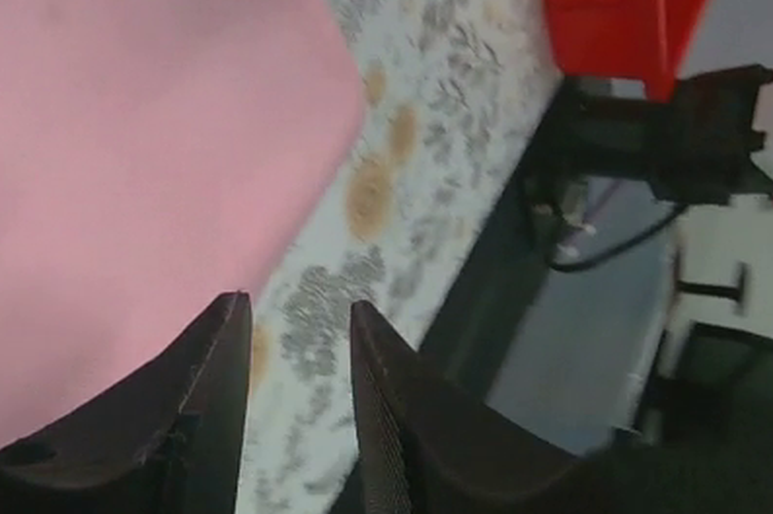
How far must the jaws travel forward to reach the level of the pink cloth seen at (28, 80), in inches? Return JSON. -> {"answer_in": 3.3}
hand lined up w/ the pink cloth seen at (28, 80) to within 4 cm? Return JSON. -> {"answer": false}
